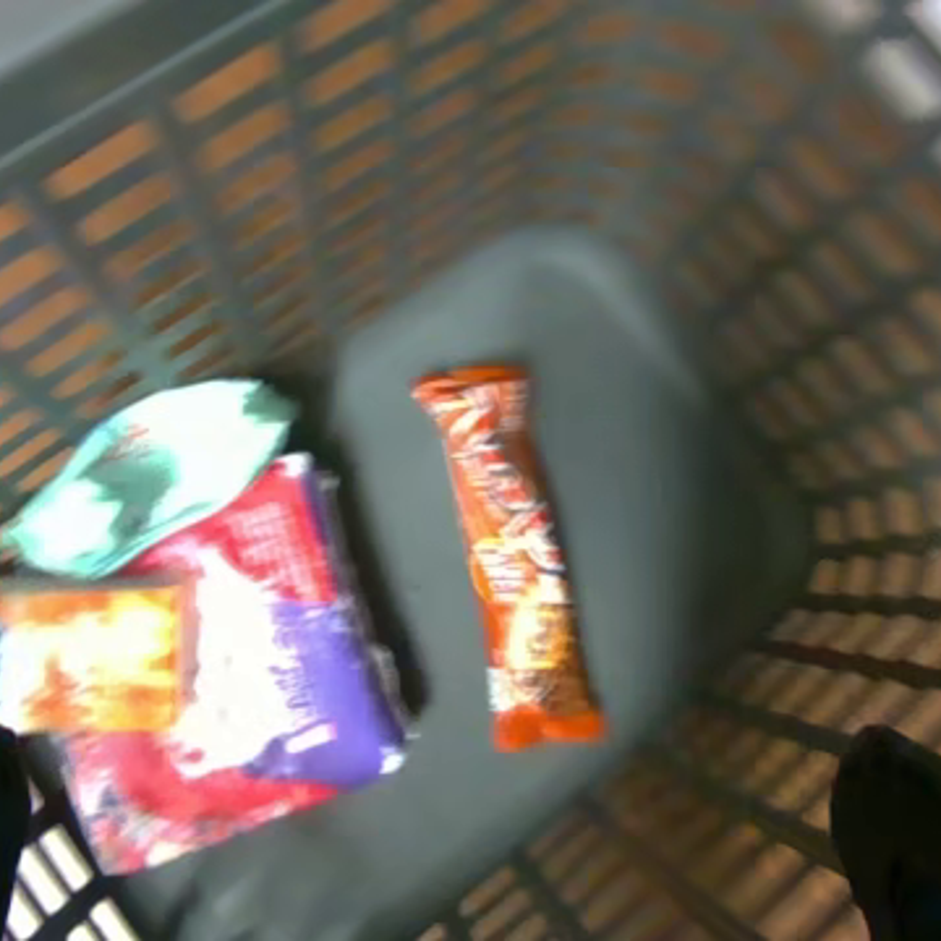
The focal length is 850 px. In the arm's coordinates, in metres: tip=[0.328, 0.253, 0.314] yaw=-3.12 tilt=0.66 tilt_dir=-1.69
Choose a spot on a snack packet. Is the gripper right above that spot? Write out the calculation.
Snack packet: pixel (544, 709)
Going straight down, the gripper lands at: (356, 678)
Gap right in the picture: about 0.083 m
Gap up in the picture: about -0.014 m
Picture right, in the arm's axes = (cos(yaw), sin(yaw)) = (cos(-3.12), sin(-3.12)) = (-1.000, -0.022)
Picture up, in the arm's axes = (-sin(yaw), cos(yaw)) = (0.022, -1.000)
Move = gap right * picture right + gap up * picture up = 0.083 * (-1.000, -0.022) + (-0.014) * (0.022, -1.000) = (-0.083, 0.012) m
Target = tip + move = (0.328, 0.253) + (-0.083, 0.012) = (0.245, 0.265) m
Length of the move = sqrt((-0.083)^2 + 0.012^2) = 0.084 m
Lined up (within 0.02 m)? 0.084 >= 0.02, so no
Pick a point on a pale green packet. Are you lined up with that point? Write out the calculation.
Pale green packet: pixel (173, 456)
Going straight down, the gripper lands at: (356, 678)
Gap right in the picture: about -0.076 m
Gap up in the picture: about 0.088 m
Picture right, in the arm's axes = (cos(yaw), sin(yaw)) = (cos(-3.12), sin(-3.12)) = (-1.000, -0.022)
Picture up, in the arm's axes = (-sin(yaw), cos(yaw)) = (0.022, -1.000)
Move = gap right * picture right + gap up * picture up = -0.076 * (-1.000, -0.022) + 0.088 * (0.022, -1.000) = (0.078, -0.086) m
Target = tip + move = (0.328, 0.253) + (0.078, -0.086) = (0.406, 0.167) m
Length of the move = sqrt(0.078^2 + (-0.086)^2) = 0.116 m
Lined up (within 0.02 m)? 0.116 >= 0.02, so no
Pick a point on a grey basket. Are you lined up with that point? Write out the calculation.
Grey basket: pixel (842, 231)
Going straight down, the gripper lands at: (356, 678)
Gap right in the picture: about 0.170 m
Gap up in the picture: about 0.161 m
Picture right, in the arm's axes = (cos(yaw), sin(yaw)) = (cos(-3.12), sin(-3.12)) = (-1.000, -0.022)
Picture up, in the arm's axes = (-sin(yaw), cos(yaw)) = (0.022, -1.000)
Move = gap right * picture right + gap up * picture up = 0.170 * (-1.000, -0.022) + 0.161 * (0.022, -1.000) = (-0.166, -0.165) m
Target = tip + move = (0.328, 0.253) + (-0.166, -0.165) = (0.162, 0.088) m
Length of the move = sqrt((-0.166)^2 + (-0.165)^2) = 0.234 m
Lined up (within 0.02 m)? 0.234 >= 0.02, so no
